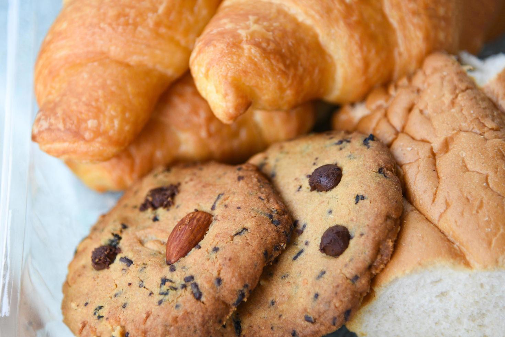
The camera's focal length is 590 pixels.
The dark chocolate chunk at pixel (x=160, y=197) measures 0.9 centimetres across.
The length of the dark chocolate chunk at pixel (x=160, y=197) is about 1.7 centimetres.
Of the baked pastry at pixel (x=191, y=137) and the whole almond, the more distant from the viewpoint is the baked pastry.
